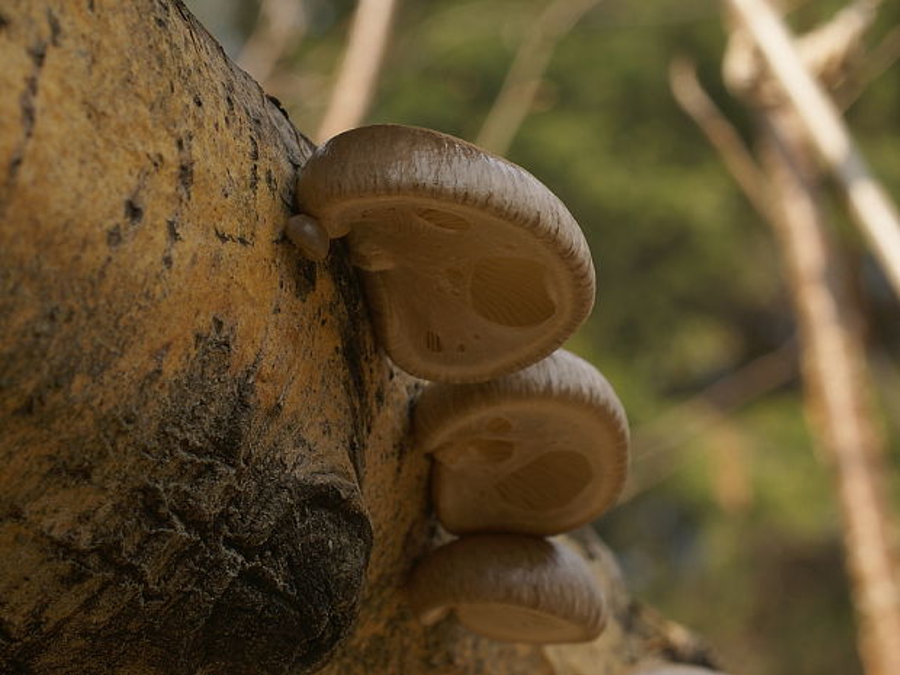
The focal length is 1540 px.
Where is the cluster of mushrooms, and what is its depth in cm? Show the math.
Position in the image: (482, 365)
Edges: (408, 129), (565, 639)
Span in the image = √((565 − 408)² + (639 − 129)²) = 534 px
Actual span ≈ 9.8 cm
Distance from the camera = focal length × actual span ÷ span in the image = 1540 × 9.8 ÷ 534 = 28.3 cm
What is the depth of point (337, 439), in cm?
26.7
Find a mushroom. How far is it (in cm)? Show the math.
Position in the image: (450, 250)
Edges: (322, 145), (563, 340)
Span in the image = √((563 − 322)² + (340 − 145)²) = 310 px
Actual span ≈ 5.3 cm
Distance from the camera = focal length × actual span ÷ span in the image = 1540 × 5.3 ÷ 310 = 26.3 cm
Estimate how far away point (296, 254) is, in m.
0.257
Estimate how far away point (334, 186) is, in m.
0.251
